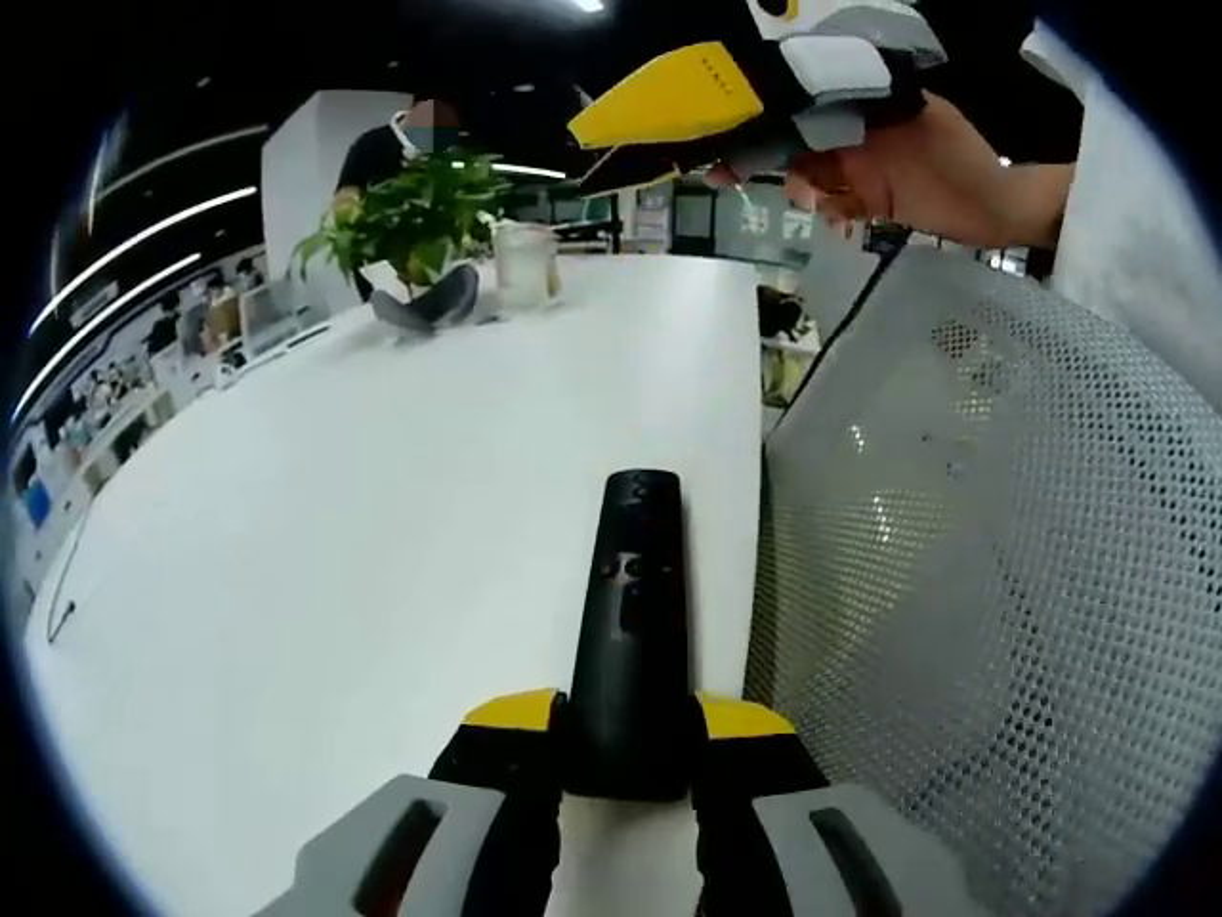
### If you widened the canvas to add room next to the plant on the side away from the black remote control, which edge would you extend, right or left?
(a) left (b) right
a

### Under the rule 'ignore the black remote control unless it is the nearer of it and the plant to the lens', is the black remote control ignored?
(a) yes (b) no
b

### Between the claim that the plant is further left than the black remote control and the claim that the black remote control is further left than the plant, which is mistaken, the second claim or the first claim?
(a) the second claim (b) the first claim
a

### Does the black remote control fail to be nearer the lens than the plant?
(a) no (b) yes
a

